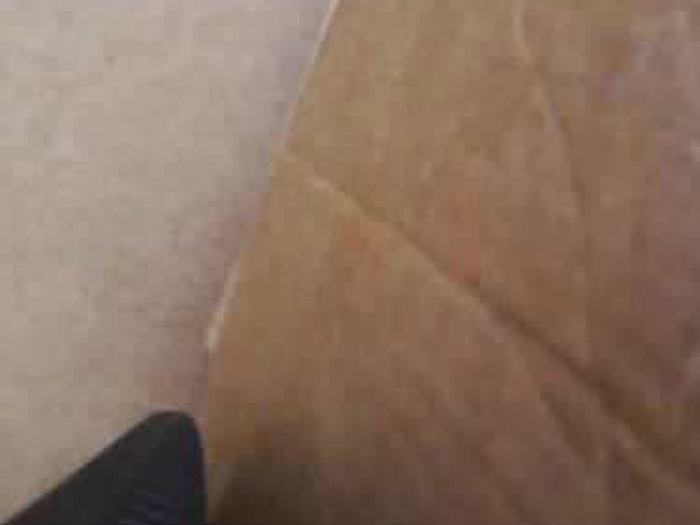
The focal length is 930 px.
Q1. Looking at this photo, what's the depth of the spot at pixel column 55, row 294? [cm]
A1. approximately 17.9 cm

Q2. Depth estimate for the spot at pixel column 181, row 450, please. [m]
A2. approximately 0.114 m

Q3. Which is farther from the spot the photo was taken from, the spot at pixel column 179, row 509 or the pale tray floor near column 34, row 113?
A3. the pale tray floor near column 34, row 113

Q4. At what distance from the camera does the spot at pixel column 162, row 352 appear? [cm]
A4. approximately 18.2 cm

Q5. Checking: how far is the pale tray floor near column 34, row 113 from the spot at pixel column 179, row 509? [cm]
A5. approximately 8.9 cm

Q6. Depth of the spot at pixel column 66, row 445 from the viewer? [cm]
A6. approximately 18.4 cm

